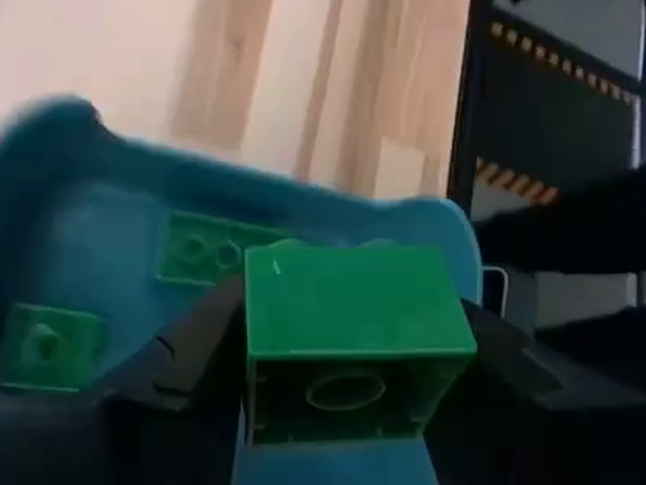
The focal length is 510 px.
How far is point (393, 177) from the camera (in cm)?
31.5
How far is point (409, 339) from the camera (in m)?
0.070
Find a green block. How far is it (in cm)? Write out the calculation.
Location: (361, 334)
Endpoints: (248, 342), (473, 337)
Span in pixels = √((473 − 248)² + (342 − 337)²) = 225 px
Actual span ≈ 3.3 cm
Distance = focal length × actual span ÷ span in pixels = 510 × 3.3 ÷ 225 = 7.5 cm
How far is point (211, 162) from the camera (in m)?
0.211
